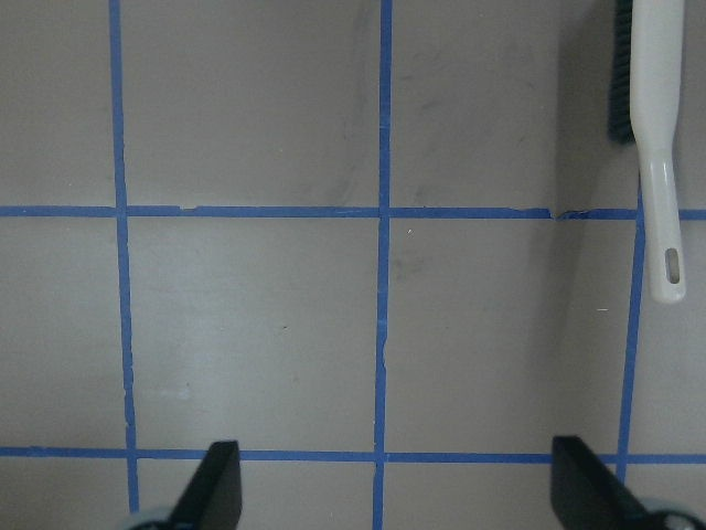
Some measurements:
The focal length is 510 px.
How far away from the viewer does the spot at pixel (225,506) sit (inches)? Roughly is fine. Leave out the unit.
5

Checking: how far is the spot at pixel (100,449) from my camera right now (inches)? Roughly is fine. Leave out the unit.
20

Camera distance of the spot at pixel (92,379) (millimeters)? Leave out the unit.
493

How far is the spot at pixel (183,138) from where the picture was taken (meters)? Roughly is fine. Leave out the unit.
0.46

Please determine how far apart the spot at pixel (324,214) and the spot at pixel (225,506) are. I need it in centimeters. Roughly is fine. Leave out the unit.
36

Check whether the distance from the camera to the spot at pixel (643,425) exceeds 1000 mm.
nope

